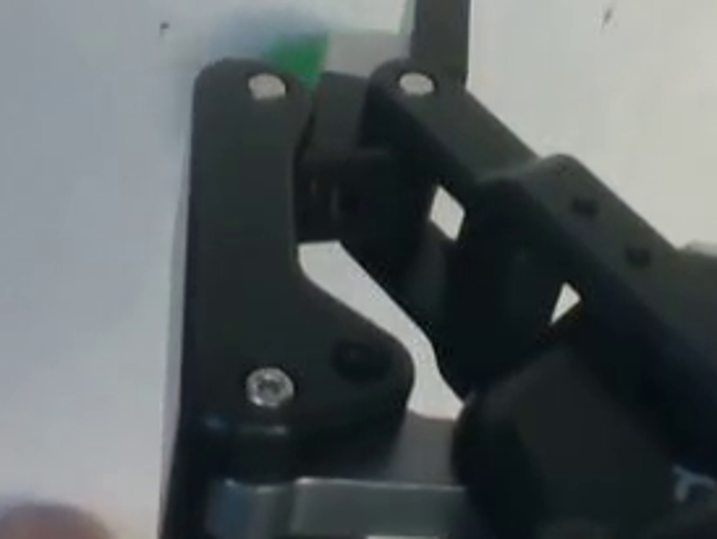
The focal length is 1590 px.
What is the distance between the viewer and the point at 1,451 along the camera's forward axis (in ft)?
1.67

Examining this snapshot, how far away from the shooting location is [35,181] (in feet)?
1.46

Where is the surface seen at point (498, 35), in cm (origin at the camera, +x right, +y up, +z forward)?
(3.6, 6.1, 41.2)

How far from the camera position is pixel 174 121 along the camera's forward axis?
16.97 inches

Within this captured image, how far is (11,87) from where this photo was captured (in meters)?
0.43

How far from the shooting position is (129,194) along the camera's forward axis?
447mm

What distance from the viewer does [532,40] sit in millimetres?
412

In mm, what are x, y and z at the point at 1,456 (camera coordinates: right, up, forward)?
(-111, -58, 511)

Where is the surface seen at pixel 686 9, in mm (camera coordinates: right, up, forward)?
(85, 67, 405)

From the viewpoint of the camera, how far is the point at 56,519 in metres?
0.52

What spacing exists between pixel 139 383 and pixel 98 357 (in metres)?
0.02

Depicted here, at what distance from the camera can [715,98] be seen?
42.2 cm

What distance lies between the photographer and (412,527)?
0.486 feet
